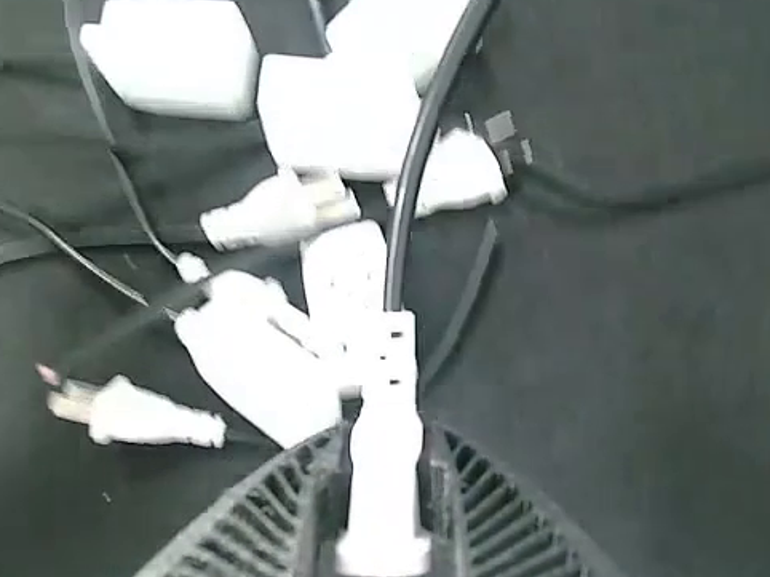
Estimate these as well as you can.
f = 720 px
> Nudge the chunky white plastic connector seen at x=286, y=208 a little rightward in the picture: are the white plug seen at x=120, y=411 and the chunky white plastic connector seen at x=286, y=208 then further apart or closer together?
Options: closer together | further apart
further apart
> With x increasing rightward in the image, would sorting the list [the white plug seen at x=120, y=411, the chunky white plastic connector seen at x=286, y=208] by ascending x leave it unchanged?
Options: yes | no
yes
